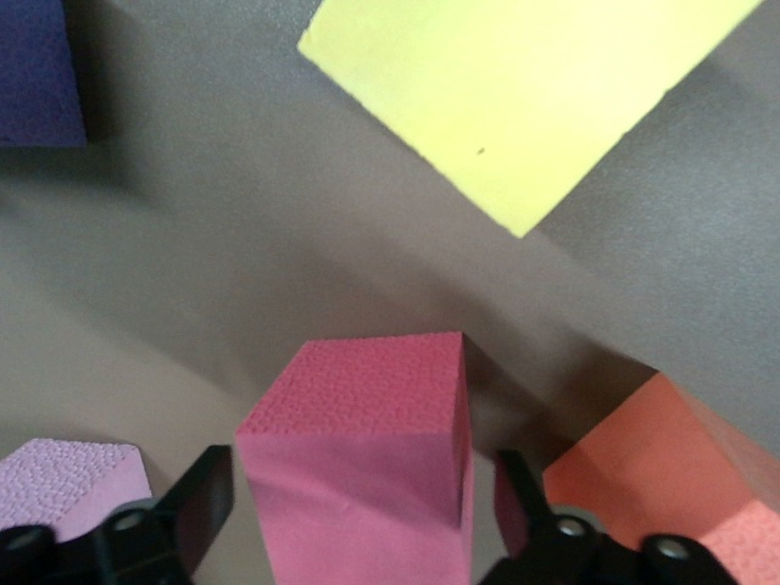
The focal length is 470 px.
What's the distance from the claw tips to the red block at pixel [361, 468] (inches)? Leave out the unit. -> 1.8
